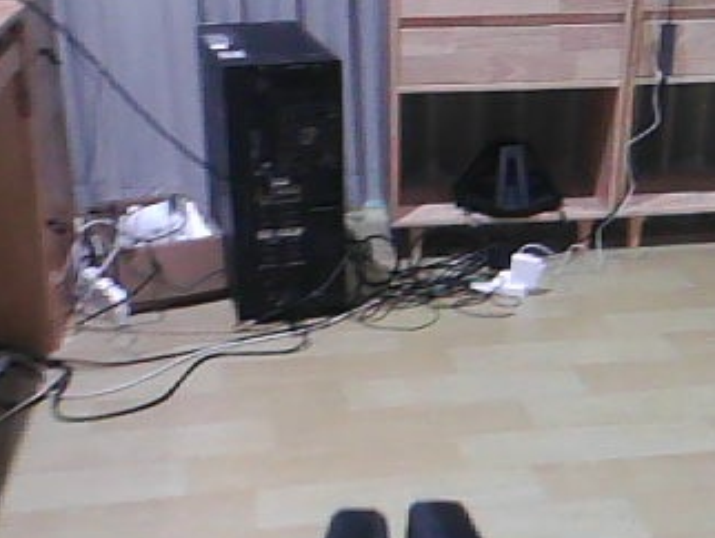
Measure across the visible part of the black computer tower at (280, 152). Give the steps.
Physical size ≈ 71.3 cm
Edge pixels: (264, 20), (300, 318)
Size in pixels = √((300 - 264)² + (318 - 20)²) = 300 px
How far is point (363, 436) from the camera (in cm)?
199.2
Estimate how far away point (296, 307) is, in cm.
244.2
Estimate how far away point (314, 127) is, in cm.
229.9
